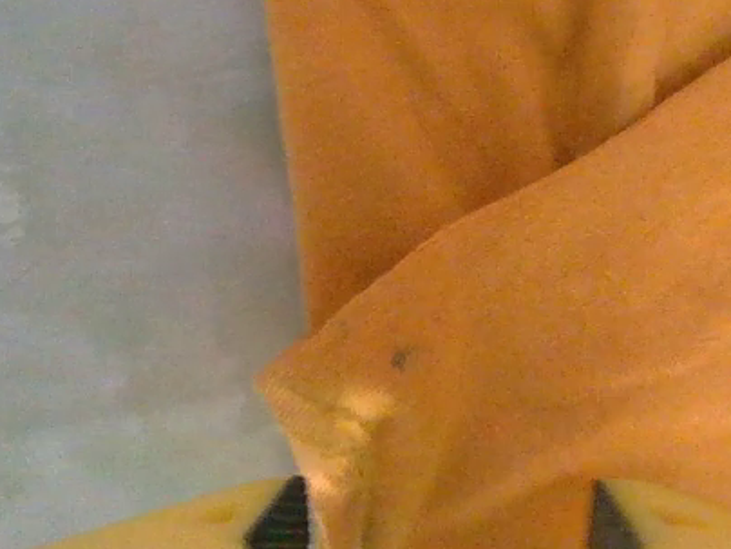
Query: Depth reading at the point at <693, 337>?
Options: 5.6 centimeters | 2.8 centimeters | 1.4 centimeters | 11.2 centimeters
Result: 11.2 centimeters
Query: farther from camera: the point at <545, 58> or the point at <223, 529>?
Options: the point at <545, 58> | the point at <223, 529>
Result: the point at <545, 58>
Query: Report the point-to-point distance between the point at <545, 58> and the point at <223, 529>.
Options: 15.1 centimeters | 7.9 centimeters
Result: 7.9 centimeters
